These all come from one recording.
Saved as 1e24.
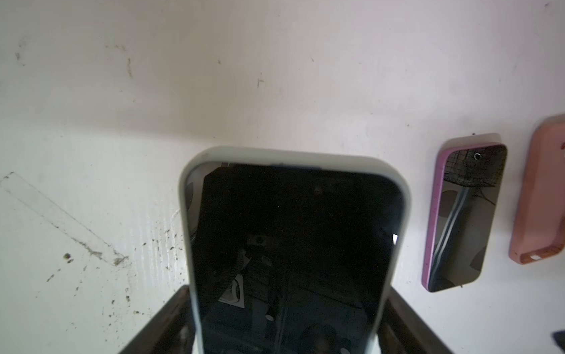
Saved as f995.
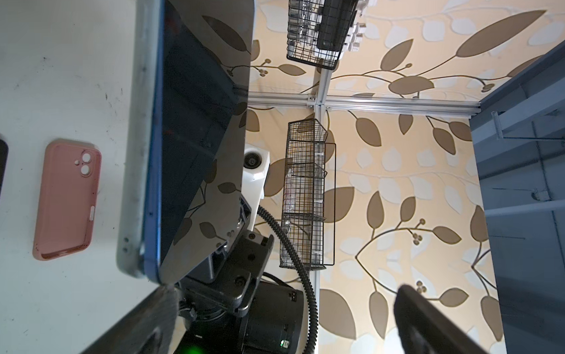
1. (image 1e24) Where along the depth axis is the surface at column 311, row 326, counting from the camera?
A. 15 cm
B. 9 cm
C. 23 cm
B.
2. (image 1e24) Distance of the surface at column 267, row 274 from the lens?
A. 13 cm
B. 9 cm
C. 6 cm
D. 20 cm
B.
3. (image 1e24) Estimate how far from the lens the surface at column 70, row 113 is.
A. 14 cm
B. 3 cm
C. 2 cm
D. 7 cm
A.
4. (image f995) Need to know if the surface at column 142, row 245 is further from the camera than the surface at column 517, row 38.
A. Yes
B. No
B.
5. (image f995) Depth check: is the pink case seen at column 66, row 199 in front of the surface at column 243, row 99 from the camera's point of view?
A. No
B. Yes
A.
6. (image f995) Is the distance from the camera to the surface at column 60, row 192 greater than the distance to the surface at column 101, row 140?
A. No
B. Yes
A.
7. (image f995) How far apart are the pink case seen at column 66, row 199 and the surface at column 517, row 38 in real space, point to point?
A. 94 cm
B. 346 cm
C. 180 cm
A.
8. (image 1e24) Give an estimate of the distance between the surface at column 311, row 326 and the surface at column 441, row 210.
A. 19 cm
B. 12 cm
A.
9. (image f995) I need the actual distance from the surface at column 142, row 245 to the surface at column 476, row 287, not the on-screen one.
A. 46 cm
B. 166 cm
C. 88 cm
C.
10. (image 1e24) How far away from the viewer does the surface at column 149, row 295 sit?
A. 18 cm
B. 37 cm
A.
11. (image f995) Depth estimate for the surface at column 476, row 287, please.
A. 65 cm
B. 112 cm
A.
